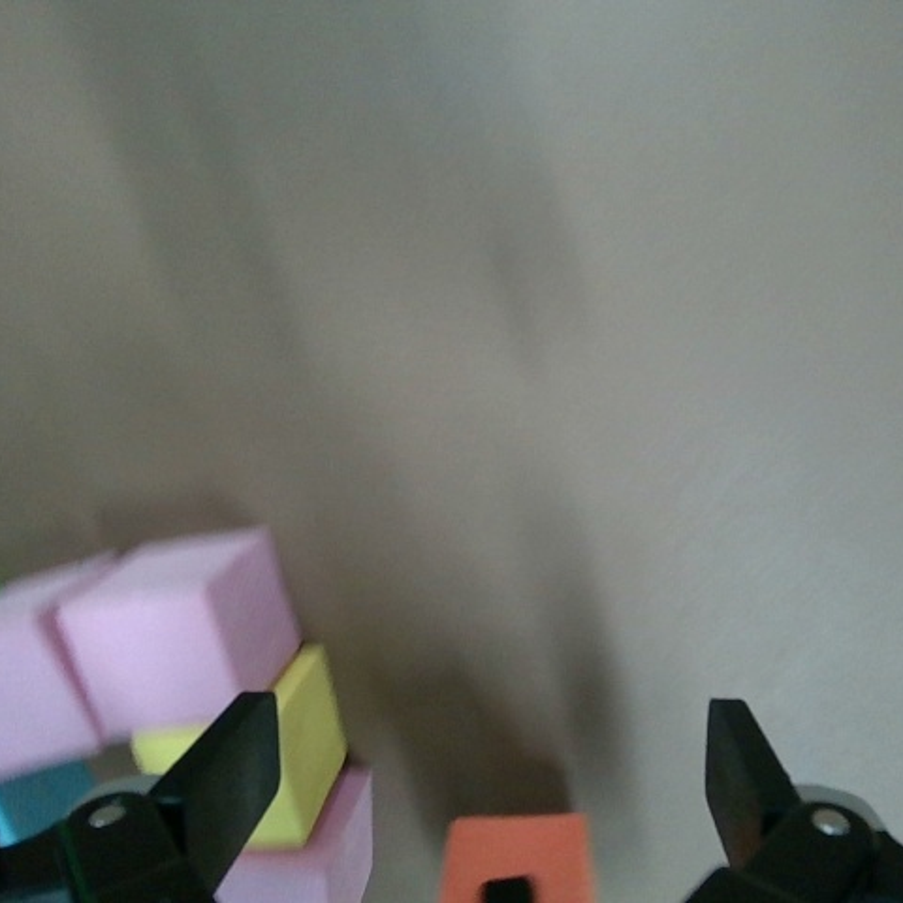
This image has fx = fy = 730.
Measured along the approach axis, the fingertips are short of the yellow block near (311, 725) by 15.1 cm.
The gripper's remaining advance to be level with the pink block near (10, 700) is 12.3 cm.
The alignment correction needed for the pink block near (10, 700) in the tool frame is 20.4 cm left and 4.6 cm down.
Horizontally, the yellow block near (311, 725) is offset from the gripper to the left.
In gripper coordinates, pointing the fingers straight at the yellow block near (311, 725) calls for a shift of 9.1 cm left and 6.9 cm down.
